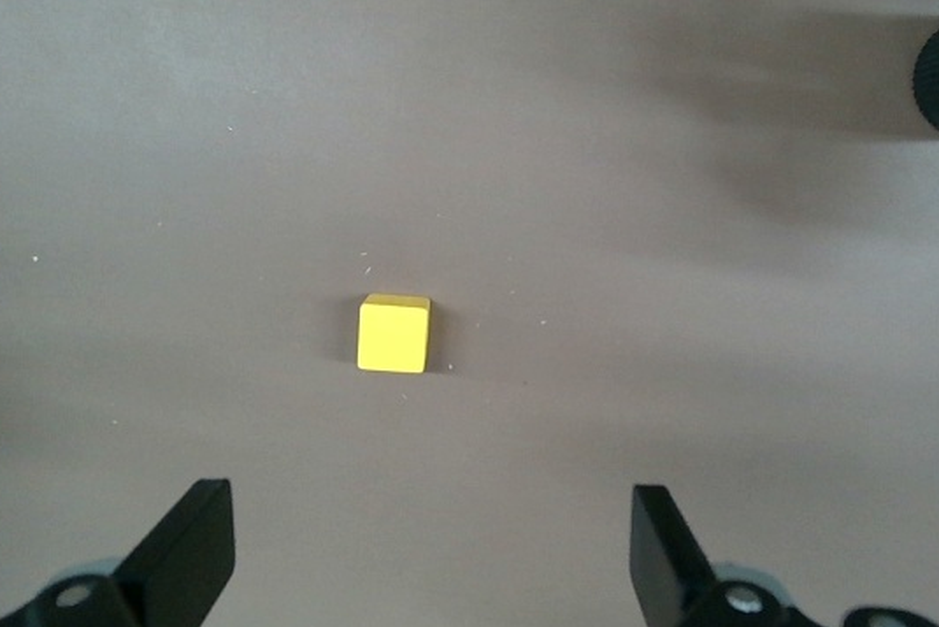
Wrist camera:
How far is the yellow block located at (392,320) from where the fingertips are, in cm?
=> 33.1
